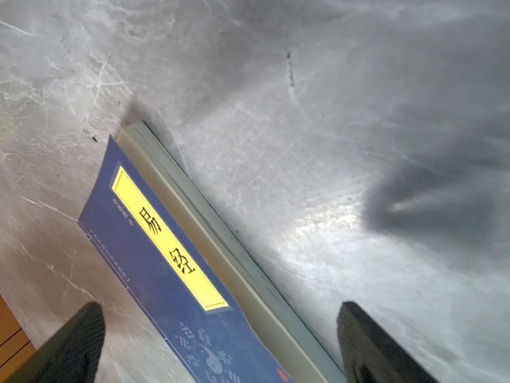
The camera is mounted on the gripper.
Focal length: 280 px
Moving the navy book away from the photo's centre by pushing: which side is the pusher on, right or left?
right
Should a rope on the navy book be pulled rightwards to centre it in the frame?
yes
